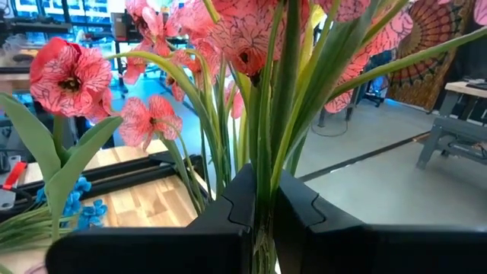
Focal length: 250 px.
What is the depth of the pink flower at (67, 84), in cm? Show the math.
Actual size ≈ 3.7 cm
Edges: (59, 113), (79, 45)
Size in pixels = √((79 - 59)² + (113 - 45)²) = 71 px
Depth = focal length · actual size / size in pixels = 250 · 3.7 / 71 = 13.0 cm
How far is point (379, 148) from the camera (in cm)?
274.7
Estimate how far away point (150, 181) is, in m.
0.531
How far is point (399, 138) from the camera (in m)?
3.024
